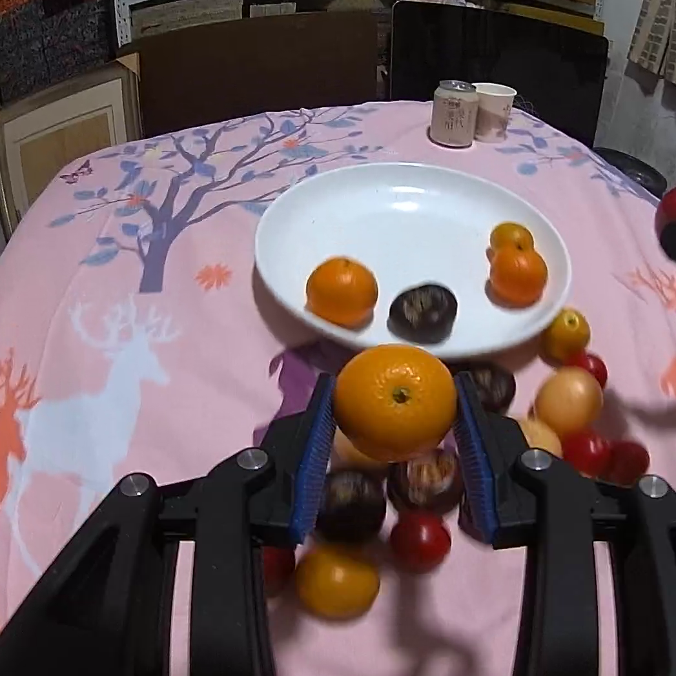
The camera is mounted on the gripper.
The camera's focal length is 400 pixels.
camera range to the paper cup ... 20.4 inches.
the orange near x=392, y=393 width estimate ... 1.3 inches.
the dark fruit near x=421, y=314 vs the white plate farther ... The white plate.
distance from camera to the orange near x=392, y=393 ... 3.8 inches.
